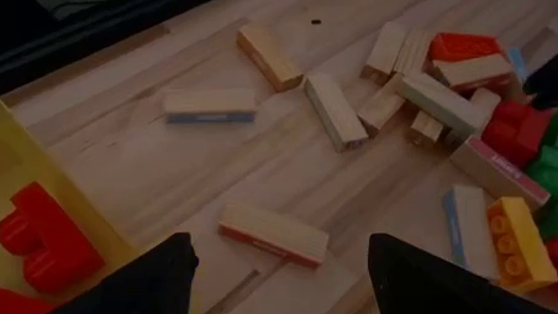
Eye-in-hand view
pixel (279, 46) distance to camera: 0.381 m
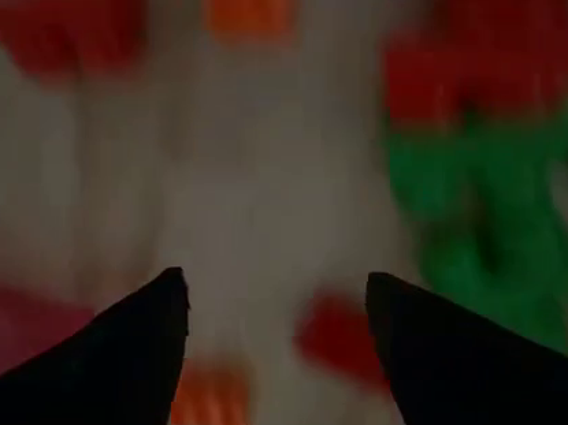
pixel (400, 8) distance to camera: 0.180 m
